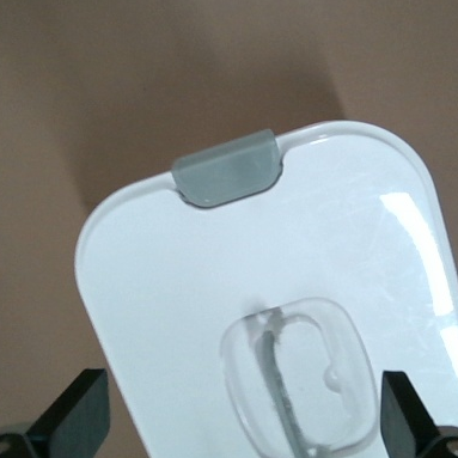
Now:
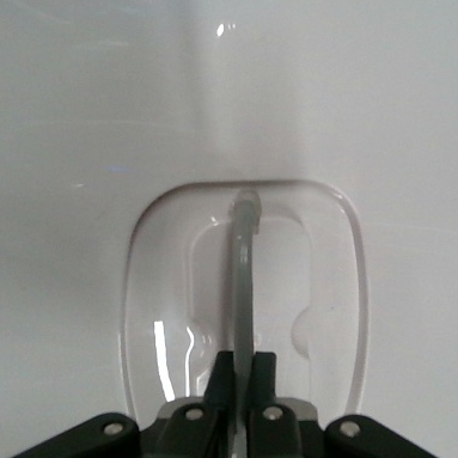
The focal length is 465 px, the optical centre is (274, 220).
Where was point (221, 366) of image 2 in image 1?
on the gripper
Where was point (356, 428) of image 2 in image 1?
on the gripper
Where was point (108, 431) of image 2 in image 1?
on the gripper
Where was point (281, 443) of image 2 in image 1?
on the gripper
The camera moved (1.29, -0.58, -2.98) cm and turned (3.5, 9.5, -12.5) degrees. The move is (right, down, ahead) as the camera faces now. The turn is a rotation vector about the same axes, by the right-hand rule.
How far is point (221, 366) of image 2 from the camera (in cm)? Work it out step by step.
Match in image 1: it moves with the camera, so can't triangulate
Depth by eye ≈ 14.9 cm
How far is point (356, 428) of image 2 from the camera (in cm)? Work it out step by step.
Match in image 1: it moves with the camera, so can't triangulate
Depth by eye ≈ 10.9 cm
